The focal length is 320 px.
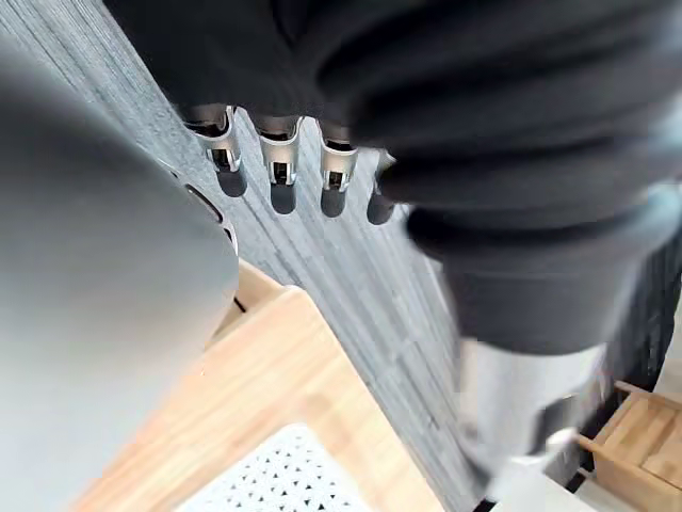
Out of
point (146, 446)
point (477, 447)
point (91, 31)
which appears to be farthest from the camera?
point (91, 31)

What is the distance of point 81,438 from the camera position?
11.3cm

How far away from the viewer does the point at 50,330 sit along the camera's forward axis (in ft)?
0.355

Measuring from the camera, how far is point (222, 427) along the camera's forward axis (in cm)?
23.1

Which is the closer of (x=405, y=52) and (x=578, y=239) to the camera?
(x=405, y=52)

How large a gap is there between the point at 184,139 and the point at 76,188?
1.777 ft

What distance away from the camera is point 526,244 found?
0.076 m

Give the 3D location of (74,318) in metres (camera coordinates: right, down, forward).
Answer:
(-0.097, 0.018, 0.113)

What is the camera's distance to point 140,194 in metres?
0.133

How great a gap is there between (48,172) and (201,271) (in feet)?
0.212

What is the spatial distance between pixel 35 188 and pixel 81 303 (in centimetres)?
4.2

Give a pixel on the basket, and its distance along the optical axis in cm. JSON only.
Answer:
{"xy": [266, 486], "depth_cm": 23.6}

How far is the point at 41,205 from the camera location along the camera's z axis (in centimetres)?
11.0

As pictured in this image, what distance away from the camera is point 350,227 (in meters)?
0.807

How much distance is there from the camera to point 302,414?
257mm

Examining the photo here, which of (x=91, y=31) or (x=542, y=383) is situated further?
(x=91, y=31)

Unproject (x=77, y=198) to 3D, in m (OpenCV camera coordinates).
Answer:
(-0.100, -0.025, 0.117)
